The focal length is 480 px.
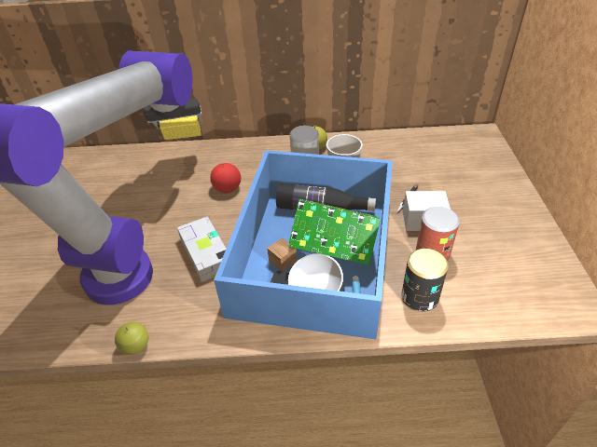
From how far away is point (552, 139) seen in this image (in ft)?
3.607

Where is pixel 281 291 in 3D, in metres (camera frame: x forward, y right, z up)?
(0.853, -0.031, -0.120)

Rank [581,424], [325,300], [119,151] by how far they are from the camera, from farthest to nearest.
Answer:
1. [581,424]
2. [119,151]
3. [325,300]

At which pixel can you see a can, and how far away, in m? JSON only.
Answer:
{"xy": [438, 230], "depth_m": 0.953}

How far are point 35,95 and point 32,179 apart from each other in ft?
2.596

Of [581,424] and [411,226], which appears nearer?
[411,226]

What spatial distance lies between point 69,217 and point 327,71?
2.595 ft

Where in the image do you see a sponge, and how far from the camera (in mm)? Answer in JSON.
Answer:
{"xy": [180, 128], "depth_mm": 1224}

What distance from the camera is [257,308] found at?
0.906 metres

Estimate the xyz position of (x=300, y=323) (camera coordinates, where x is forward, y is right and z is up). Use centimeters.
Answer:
(91.4, 0.4, -19.1)

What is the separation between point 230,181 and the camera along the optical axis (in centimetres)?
117.9

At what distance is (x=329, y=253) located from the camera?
0.968 meters

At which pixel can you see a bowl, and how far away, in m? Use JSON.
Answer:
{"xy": [316, 273], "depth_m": 0.988}

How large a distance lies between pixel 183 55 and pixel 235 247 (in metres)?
0.434

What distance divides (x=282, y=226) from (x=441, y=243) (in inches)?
14.28

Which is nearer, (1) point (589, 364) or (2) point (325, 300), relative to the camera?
(2) point (325, 300)

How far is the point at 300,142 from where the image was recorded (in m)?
1.189

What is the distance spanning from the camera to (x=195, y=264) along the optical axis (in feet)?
3.293

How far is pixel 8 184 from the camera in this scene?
27.41 inches

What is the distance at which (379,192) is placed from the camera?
1.159m
